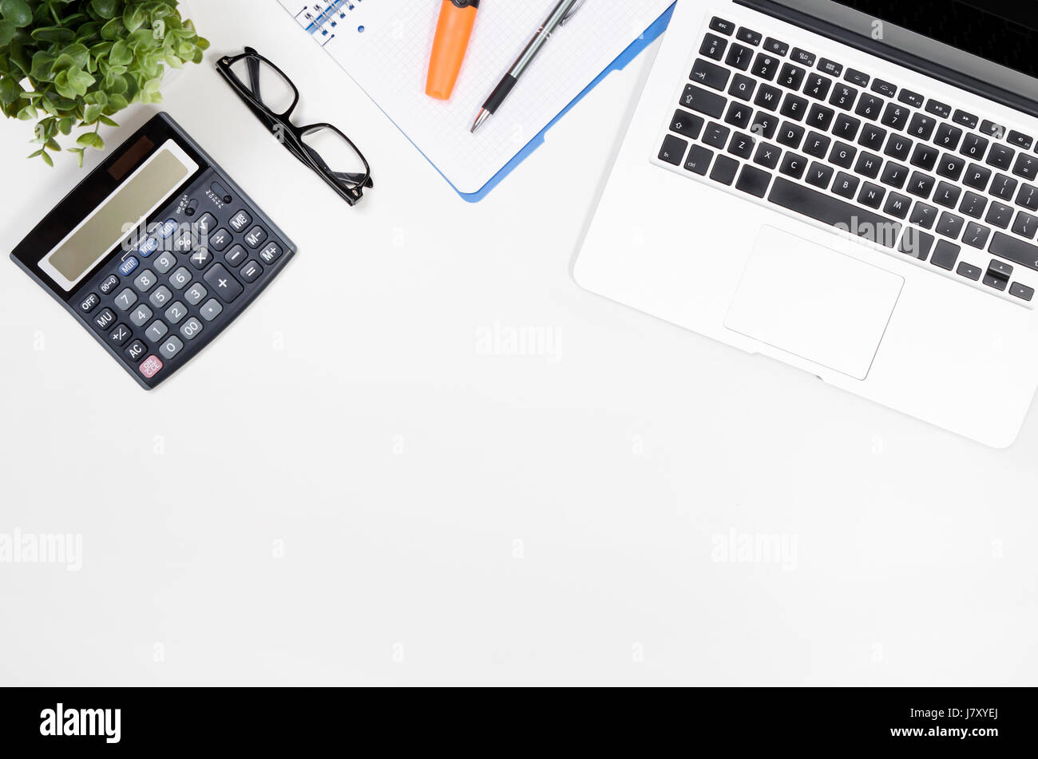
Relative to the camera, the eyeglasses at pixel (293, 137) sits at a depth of 686 mm.
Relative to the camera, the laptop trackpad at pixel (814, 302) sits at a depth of 680 mm.
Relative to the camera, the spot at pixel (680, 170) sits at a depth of 670 mm.
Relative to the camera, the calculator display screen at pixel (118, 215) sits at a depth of 679 mm.
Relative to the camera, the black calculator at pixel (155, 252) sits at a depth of 679 mm.
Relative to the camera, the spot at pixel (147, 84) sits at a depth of 608 mm.
